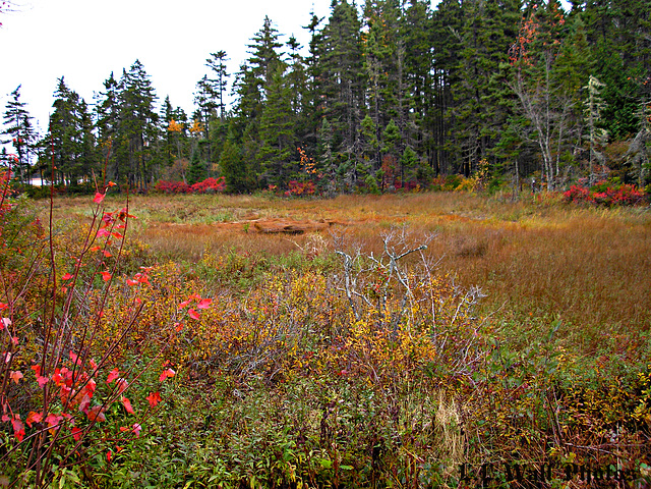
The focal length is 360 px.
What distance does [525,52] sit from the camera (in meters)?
20.1

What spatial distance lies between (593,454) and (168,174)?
5041cm

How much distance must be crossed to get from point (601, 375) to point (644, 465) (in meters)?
1.29

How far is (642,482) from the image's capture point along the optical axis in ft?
5.69

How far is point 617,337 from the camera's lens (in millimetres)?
3797

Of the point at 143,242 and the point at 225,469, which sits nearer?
the point at 225,469

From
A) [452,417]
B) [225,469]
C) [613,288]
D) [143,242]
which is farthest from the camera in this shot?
[143,242]

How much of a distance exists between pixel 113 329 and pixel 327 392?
217 centimetres

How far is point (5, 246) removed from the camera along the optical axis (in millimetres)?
4035

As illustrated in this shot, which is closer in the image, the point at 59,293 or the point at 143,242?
the point at 59,293

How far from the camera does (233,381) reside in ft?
9.79

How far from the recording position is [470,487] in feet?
6.26

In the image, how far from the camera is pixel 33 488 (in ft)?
5.20

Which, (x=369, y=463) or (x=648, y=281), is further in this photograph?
(x=648, y=281)

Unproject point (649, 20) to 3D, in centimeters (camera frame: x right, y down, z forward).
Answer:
(2571, -1772, 2831)

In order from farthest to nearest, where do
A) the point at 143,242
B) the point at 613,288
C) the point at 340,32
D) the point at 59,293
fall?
the point at 340,32 → the point at 143,242 → the point at 613,288 → the point at 59,293

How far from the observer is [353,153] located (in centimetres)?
2869

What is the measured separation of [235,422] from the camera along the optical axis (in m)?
2.43

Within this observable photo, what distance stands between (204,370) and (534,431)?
8.81 feet

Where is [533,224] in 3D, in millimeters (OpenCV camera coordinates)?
(6299, -601, 10805)

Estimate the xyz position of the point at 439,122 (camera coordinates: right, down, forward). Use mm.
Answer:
(11555, -12274, 36031)

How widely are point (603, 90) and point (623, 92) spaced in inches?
51.2

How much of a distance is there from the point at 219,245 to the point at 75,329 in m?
5.45
